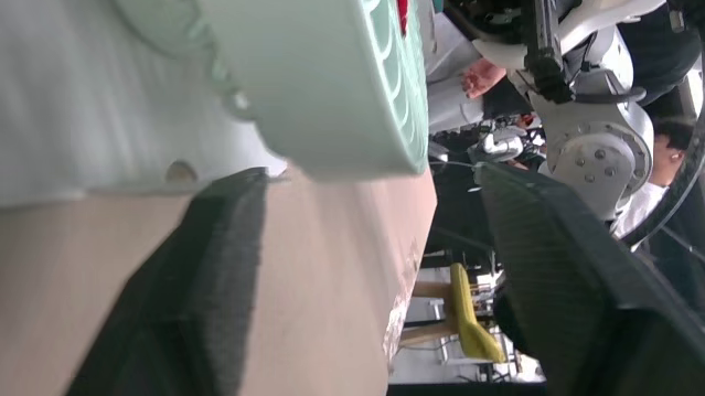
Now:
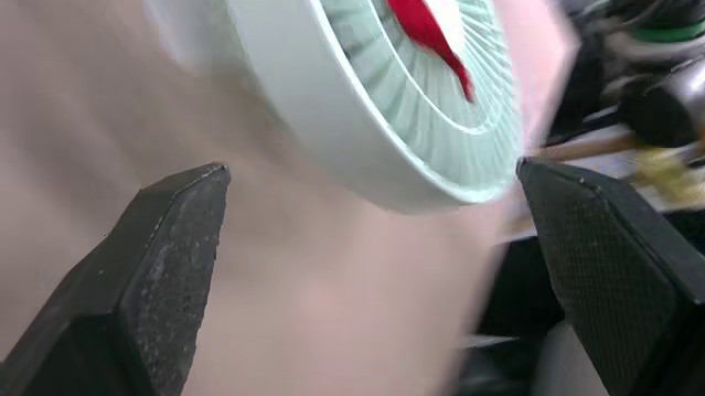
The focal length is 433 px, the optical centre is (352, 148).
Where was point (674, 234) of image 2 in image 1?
on the gripper
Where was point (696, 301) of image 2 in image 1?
on the gripper
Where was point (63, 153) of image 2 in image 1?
out of view
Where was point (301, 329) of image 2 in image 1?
out of view
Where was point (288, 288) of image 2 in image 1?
out of view
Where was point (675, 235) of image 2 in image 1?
on the gripper
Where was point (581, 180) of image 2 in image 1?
on the gripper
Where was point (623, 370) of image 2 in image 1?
on the gripper
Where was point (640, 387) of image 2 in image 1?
on the gripper
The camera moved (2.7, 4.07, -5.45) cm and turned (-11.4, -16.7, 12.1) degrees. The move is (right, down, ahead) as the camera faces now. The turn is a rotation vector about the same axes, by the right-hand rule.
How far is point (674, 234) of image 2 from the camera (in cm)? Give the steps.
Match in image 1: it moves with the camera, so can't triangulate
Estimated depth: about 6.5 cm
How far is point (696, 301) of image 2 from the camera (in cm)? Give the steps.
Match in image 1: it moves with the camera, so can't triangulate
Estimated depth: about 5.5 cm
